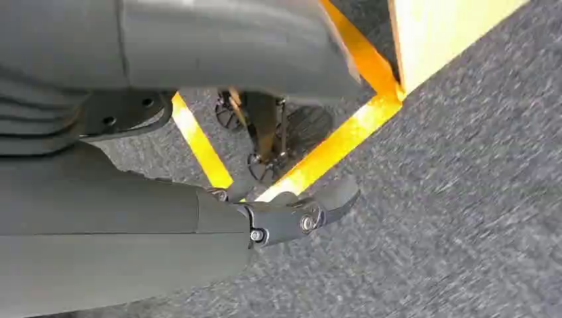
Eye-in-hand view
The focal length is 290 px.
In this image, the depth of the spot at 409,126 is roughly 59.7 centimetres.
In this image, the depth of the spot at 452,195 is roughly 55.1 centimetres.
In this image, the depth of the spot at 447,101 is roughly 57.4 centimetres.
In this image, the depth of the spot at 462,258 is roughly 53.1 centimetres.
In this image, the depth of the spot at 490,165 is roughly 53.2 centimetres.
